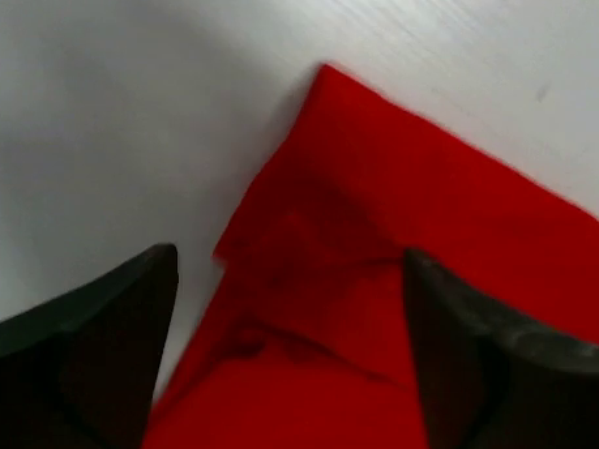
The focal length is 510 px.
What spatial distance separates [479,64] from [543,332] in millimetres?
107

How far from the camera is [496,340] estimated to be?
8.0 centimetres

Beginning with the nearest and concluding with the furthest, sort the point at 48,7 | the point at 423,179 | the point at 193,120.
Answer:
the point at 48,7 → the point at 193,120 → the point at 423,179

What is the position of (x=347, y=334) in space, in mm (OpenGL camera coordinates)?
(20, -44, -210)

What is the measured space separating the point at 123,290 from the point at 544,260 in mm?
170

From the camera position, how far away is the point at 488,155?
18.1 centimetres

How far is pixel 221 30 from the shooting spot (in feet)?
0.482

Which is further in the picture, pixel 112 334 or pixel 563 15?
pixel 563 15

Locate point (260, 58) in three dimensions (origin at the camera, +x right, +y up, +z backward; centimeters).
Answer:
(-1.2, 5.0, -15.2)

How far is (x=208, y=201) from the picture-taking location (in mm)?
172

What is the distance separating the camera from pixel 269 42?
15.1 centimetres

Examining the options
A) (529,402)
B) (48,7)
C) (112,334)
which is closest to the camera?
(529,402)

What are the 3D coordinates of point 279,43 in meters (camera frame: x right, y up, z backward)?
(-0.006, 0.054, -0.151)

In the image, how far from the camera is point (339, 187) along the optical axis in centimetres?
17.7

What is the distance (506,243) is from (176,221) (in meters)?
0.127

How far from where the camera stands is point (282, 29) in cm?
14.9

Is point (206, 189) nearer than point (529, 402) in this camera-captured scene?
No

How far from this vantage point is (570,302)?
8.75 inches

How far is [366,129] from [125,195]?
81 millimetres

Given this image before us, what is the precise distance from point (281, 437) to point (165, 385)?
59mm

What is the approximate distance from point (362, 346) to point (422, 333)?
99mm

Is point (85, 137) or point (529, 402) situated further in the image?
point (85, 137)

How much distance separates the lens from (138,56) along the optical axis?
0.482ft
